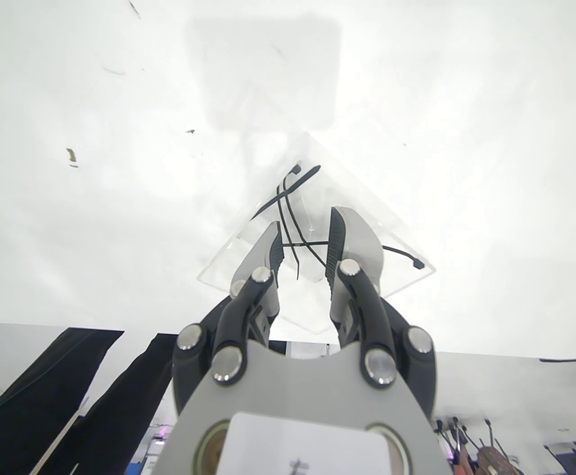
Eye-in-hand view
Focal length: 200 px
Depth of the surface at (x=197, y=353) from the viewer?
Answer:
Approx. 6 cm.
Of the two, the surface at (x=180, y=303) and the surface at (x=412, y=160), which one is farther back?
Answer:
The surface at (x=180, y=303).
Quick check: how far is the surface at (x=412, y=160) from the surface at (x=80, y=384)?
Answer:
Approx. 94 cm.
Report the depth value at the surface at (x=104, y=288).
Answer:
Approx. 19 cm.
